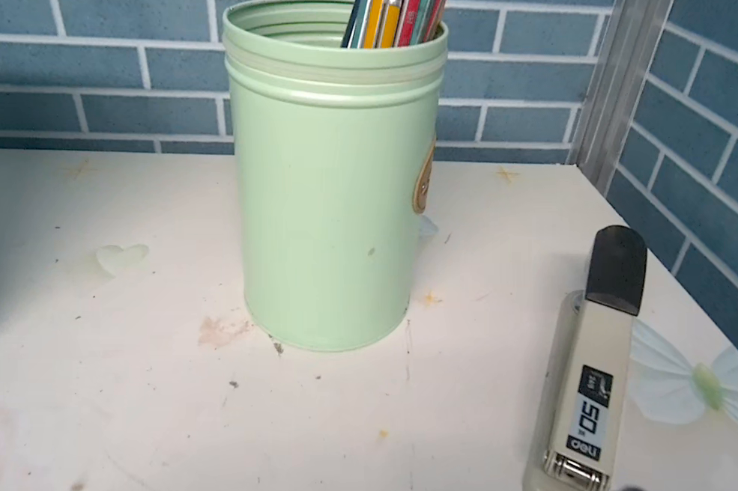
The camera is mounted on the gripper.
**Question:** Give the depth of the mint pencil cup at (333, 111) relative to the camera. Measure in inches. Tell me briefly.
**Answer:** The mint pencil cup at (333, 111) sits 8.7 in from the camera.

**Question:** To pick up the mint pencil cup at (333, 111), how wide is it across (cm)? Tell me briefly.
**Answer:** The breadth of the mint pencil cup at (333, 111) is about 9.8 cm.

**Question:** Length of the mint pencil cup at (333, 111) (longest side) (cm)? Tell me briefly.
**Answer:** From one end to the other, the mint pencil cup at (333, 111) is roughly 19.0 cm.

